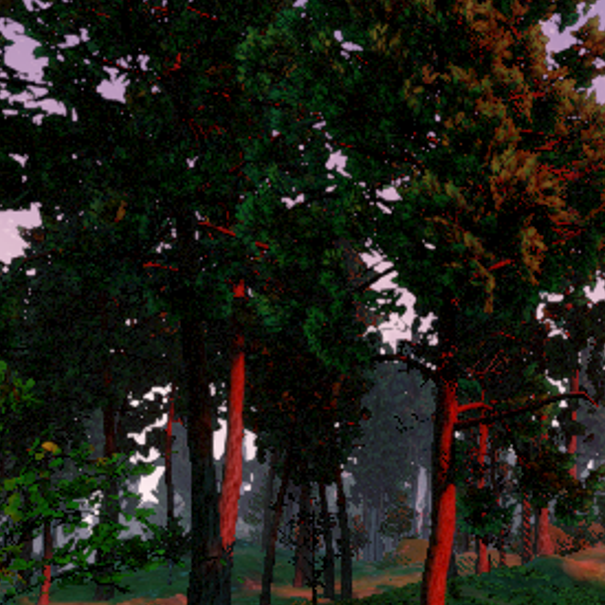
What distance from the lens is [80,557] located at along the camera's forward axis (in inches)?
825

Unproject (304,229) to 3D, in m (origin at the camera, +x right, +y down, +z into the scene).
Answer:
(0.16, -1.19, 12.82)

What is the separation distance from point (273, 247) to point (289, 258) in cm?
34

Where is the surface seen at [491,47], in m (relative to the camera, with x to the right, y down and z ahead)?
(3.61, -4.65, 13.34)

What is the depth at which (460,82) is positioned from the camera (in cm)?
1246

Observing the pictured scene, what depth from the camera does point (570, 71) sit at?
13.6 meters

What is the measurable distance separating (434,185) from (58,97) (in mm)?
18554

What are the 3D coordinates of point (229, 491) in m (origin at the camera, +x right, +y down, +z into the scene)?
(-3.56, 10.11, 37.44)

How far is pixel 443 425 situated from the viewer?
534 inches

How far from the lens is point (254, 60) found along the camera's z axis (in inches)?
497

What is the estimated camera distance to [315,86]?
44.3ft

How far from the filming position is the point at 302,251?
12721mm

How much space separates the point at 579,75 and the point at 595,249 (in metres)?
5.17

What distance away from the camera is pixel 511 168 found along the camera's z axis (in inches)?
417

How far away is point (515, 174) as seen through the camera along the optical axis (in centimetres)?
1053
